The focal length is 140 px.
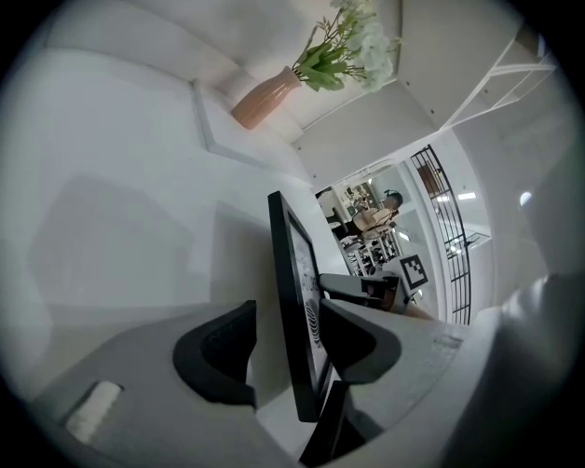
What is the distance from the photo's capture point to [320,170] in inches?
18.73

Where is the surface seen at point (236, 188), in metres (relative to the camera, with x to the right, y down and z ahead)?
(-0.073, -0.058, 0.169)

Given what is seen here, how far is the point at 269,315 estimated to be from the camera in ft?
0.451

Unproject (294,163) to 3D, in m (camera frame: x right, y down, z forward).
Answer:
(0.008, -0.219, 0.410)

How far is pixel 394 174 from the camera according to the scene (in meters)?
3.311

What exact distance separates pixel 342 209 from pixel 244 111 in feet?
4.648

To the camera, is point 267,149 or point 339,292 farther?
point 267,149

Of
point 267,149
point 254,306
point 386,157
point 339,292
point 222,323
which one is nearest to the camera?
point 222,323

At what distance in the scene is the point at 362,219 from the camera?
1.745 meters

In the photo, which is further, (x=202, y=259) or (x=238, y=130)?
(x=238, y=130)

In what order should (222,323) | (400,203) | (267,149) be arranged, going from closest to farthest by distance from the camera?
(222,323)
(267,149)
(400,203)

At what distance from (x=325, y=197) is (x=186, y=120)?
4.938 feet

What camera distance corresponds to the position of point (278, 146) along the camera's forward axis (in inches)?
13.56

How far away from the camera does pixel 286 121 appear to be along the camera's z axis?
0.381 m

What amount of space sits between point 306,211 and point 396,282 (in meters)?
0.251

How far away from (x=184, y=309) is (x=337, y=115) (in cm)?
63.3

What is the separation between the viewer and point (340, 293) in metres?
0.196

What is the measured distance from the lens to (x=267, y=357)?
0.365 ft

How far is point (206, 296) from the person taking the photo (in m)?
0.094

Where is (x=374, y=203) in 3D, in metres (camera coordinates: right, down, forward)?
(2.355, -0.870, 3.698)

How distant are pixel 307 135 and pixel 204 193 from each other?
19.74 inches

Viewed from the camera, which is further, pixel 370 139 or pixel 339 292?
pixel 370 139

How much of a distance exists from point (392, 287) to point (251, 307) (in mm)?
208
